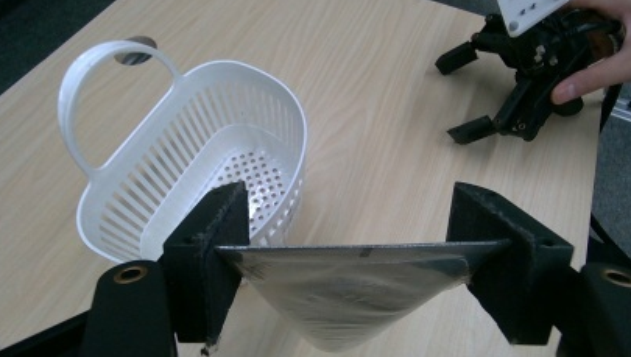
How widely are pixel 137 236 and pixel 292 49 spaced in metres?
0.27

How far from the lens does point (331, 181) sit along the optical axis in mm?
323

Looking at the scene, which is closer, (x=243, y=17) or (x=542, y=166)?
(x=542, y=166)

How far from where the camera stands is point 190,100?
10.31 inches

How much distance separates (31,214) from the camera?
30.4 centimetres

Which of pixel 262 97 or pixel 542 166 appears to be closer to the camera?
pixel 262 97

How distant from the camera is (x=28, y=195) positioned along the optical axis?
31.3cm

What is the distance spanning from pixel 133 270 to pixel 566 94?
331 millimetres

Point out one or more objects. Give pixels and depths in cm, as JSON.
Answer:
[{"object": "basket", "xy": [223, 136], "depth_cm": 31.5}]

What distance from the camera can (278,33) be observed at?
417 mm

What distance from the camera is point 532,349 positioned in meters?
0.26

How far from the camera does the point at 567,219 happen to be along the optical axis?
1.006ft

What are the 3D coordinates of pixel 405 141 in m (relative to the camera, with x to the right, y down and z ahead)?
(0.093, -0.038, 0.346)

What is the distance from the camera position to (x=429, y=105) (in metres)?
0.37

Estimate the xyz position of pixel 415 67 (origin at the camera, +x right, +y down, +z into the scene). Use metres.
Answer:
(0.117, -0.129, 0.394)

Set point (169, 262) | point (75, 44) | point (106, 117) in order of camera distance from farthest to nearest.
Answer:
1. point (75, 44)
2. point (106, 117)
3. point (169, 262)

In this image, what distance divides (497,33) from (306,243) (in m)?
0.28

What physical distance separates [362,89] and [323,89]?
44mm
